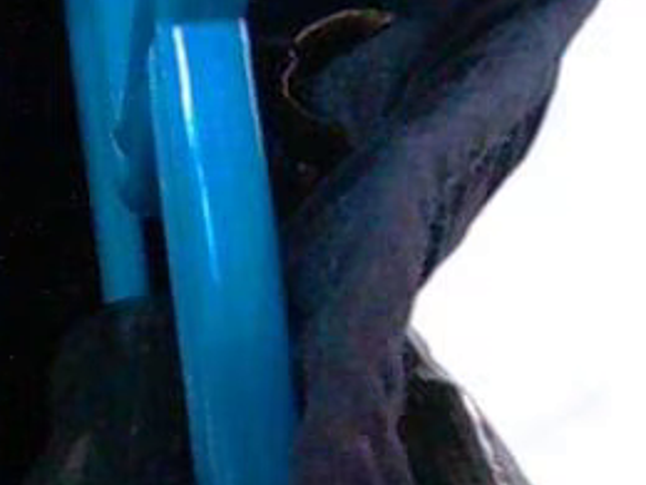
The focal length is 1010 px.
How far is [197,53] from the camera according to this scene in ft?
0.232

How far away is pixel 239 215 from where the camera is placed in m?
0.069

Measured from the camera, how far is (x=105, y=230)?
92 mm

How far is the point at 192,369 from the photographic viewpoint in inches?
2.60

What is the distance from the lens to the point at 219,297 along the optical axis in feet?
0.219

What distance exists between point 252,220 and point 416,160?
0.016 metres

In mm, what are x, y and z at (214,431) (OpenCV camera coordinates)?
(-7, 12, 65)

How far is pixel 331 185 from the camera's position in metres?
0.080

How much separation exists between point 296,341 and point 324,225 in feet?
0.035

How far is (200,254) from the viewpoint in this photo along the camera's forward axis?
0.222 ft

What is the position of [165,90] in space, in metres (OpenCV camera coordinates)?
(-0.011, -0.010, 0.070)

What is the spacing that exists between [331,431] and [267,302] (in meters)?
0.010

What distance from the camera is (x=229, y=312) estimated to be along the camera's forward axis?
0.218ft

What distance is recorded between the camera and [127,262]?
0.088 metres

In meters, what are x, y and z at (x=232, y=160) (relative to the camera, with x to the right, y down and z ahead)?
(-0.006, -0.006, 0.070)
